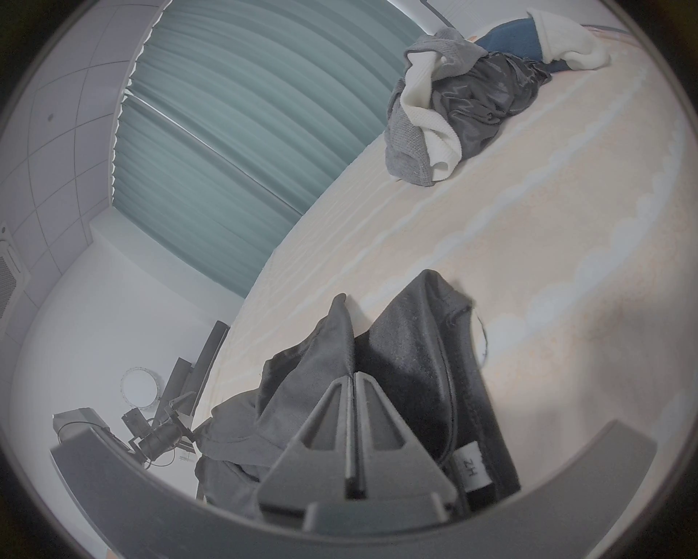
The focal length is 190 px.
Q1. Tell me which of pixel (252, 364) and pixel (225, 243) is more distant from the lens.
A1. Pixel (225, 243).

Q2. Tell me which of pixel (399, 180) and pixel (356, 124) is more distant from the lens.
A2. Pixel (356, 124).

Q3. Tell me which of pixel (224, 161) and pixel (360, 196) is more distant from the lens.
A3. Pixel (224, 161).

Q4. distance from camera to pixel (403, 169)?
A4. 21.8 centimeters.

